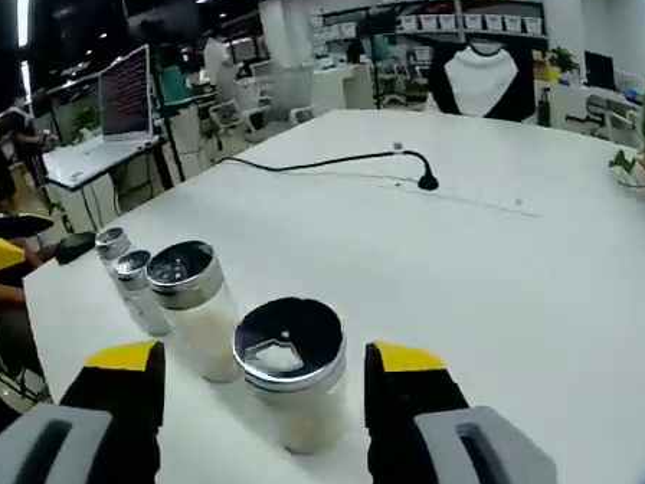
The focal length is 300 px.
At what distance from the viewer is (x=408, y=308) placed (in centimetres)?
29.8

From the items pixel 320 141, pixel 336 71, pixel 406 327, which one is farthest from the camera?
pixel 336 71

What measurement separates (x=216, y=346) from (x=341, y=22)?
5.964 m

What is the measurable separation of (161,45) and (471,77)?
1787 millimetres

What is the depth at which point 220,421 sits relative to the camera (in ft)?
0.690

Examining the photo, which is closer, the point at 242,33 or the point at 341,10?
the point at 341,10

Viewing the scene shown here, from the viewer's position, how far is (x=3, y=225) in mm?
200

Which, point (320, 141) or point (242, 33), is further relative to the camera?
point (242, 33)

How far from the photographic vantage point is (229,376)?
0.240 metres

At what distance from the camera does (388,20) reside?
9.831 ft

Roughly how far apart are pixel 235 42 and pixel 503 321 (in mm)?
6947

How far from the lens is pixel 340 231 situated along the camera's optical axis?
0.431m

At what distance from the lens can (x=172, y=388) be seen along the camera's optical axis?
0.234 metres

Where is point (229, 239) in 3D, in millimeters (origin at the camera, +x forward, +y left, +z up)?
(441, 139, 2)

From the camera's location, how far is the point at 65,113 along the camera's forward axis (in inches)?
121.65

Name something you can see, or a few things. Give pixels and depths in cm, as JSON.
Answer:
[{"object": "seasoning bottle", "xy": [294, 401], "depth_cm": 13.3}]

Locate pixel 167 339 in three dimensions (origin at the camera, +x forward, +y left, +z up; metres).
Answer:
(0.285, 0.161, -0.110)

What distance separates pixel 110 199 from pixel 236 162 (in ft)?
5.076
